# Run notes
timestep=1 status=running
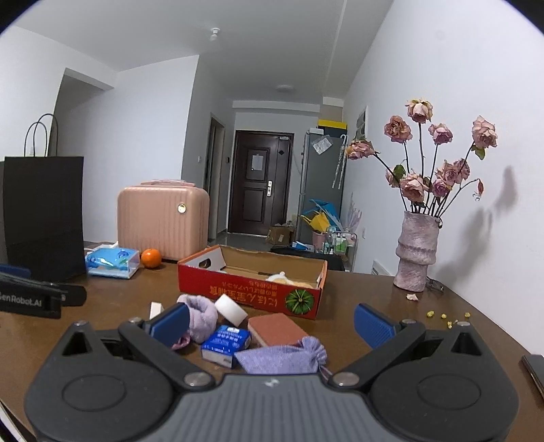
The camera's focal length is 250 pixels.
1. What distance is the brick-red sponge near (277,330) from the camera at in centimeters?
39.9
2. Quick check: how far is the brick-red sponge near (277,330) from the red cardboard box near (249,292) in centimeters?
14.4
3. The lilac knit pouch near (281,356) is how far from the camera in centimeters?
31.2
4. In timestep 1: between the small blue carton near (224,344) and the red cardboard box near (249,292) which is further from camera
red cardboard box
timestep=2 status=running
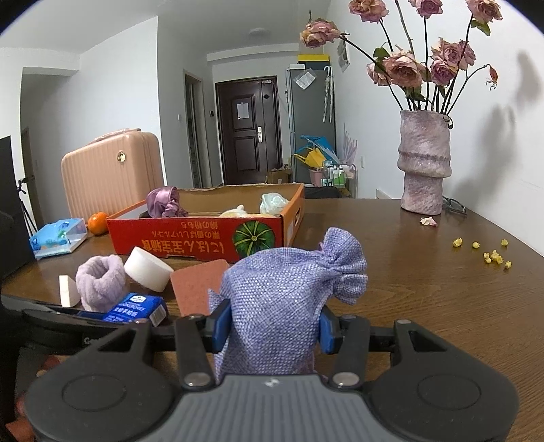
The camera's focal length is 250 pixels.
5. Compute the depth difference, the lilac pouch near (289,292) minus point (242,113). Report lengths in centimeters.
-419.2
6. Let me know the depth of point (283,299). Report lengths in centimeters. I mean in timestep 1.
50.9
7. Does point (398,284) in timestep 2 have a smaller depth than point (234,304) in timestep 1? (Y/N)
Y
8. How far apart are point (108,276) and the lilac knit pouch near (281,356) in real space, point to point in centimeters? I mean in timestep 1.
54.1
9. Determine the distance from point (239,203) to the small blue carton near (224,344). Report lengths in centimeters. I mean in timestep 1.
487.5
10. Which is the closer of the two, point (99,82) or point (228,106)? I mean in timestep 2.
point (99,82)
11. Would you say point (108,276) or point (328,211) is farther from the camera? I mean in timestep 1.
point (328,211)
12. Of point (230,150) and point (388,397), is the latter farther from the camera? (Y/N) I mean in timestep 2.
N
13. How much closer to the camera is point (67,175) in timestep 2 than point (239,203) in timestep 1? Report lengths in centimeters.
454.9
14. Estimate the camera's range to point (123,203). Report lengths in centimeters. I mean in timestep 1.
72.6
